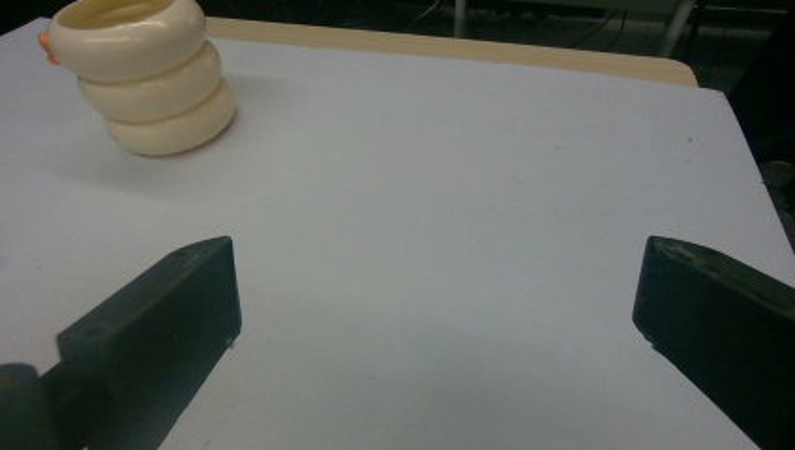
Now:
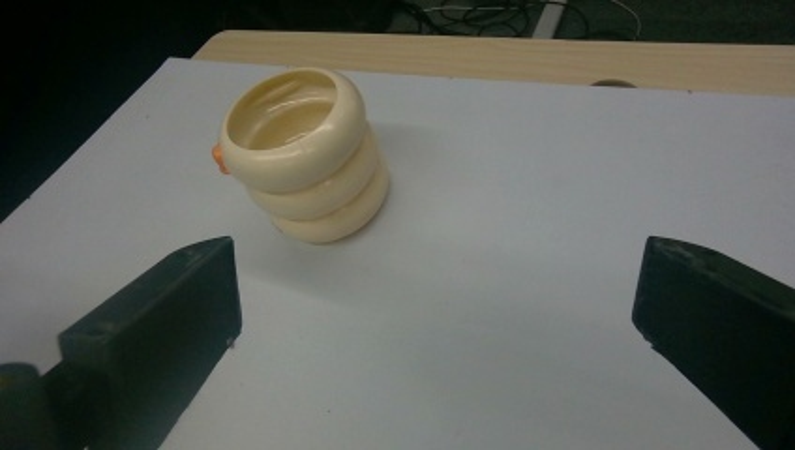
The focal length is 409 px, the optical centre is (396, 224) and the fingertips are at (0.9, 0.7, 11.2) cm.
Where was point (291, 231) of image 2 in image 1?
[125, 139]
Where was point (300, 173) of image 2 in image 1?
[128, 61]
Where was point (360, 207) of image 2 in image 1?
[198, 121]
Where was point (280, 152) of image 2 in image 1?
[107, 35]
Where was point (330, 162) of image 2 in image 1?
[161, 57]
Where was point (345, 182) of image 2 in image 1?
[181, 87]
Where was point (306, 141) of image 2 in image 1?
[135, 30]
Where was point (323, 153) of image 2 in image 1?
[153, 46]
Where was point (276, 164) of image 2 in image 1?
[103, 47]
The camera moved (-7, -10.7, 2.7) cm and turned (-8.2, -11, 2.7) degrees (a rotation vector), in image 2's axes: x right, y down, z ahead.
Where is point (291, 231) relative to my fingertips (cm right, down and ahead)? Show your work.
Match in image 1: (125, 139)
Lens distortion: small
With the camera's turn undone = (125, 139) rotated by (8.2, 11, -2.7) degrees = (214, 98)
Parallax in y = 98 − 231 = -133 px
Pixels from centre = 98 − 224 = -126 px
Depth = (focal length × move down − pixels from centre × move ahead) / parallax = (409 × (-10.7) − (-126) × 2.7) / (-133) = (-4376.3 − (-340.2)) / (-133) = -4036.1 / (-133) = 30.3 cm
Right of the camera = (x − centre x) × depth / focal length = (291 − 396) × 30.3 / 409 = -7.8 cm
Down from the camera = (y − centre y) × depth / focal length = (231 − 224) × 30.3 / 409 = 0.5 cm
From the fingertips = (right, down, depth) − fingertips = (-7.8, 0.5, 30.3) − (0.9, 0.7, 11.2) = (-8.7, -0.2, 19.1) cm
Is that point where the fingertips would close? no
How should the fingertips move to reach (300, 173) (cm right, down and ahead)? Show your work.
Match in image 1: (128, 61)
Lens distortion: small
With the camera's turn undone = (128, 61) rotated by (8.2, 11, -2.7) degrees = (208, 21)
Parallax in y = 21 − 173 = -152 px
Pixels from centre = 21 − 224 = -203 px
Depth = (focal length × move down − pixels from centre × move ahead) / parallax = (409 × (-10.7) − (-203) × 2.7) / (-152) = (-4376.3 − (-548.1)) / (-152) = -3828.2 / (-152) = 25.2 cm
Right of the camera = (x − centre x) × depth / focal length = (300 − 396) × 25.2 / 409 = -5.9 cm
Down from the camera = (y − centre y) × depth / focal length = (173 − 224) × 25.2 / 409 = -3.1 cm
From the fingertips = (right, down, depth) − fingertips = (-5.9, -3.1, 25.2) − (0.9, 0.7, 11.2) = (-6.8, -3.8, 14.0) cm
Is that point where the fingertips would close? no
